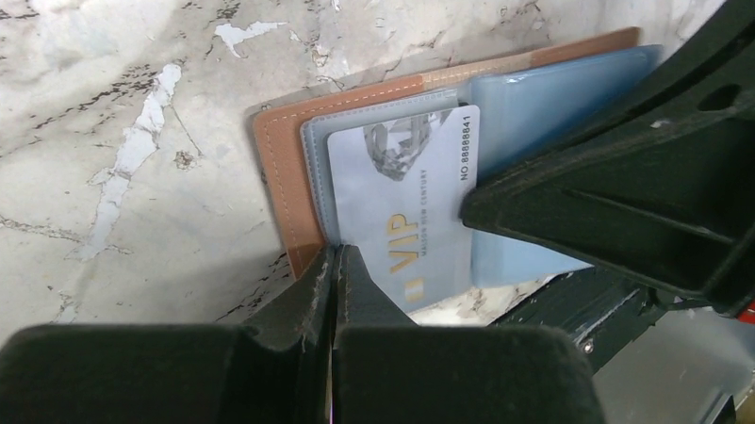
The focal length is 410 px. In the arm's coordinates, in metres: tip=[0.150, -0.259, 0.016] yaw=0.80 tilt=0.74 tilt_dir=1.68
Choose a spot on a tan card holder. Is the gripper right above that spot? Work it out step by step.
Tan card holder: at (279, 122)
Where the gripper would land: (329, 246)
Offset right in the image ≈ -0.020 m
Offset up in the image ≈ 0.049 m
Image right, in the arm's axes = (cos(yaw), sin(yaw)) = (cos(0.80), sin(0.80)) = (0.697, 0.717)
Image up, in the arm's axes = (-sin(yaw), cos(yaw)) = (-0.717, 0.697)
Move = offset right × image right + offset up × image up = -0.020 × (0.697, 0.717) + 0.049 × (-0.717, 0.697) = (-0.049, 0.020) m
New position = tip + move = (0.150, -0.259) + (-0.049, 0.020) = (0.101, -0.239) m
Distance to move = √((-0.049)² + 0.020²) = 0.053 m
Lined up (within 0.02 m)? 0.053 ≥ 0.02, so no
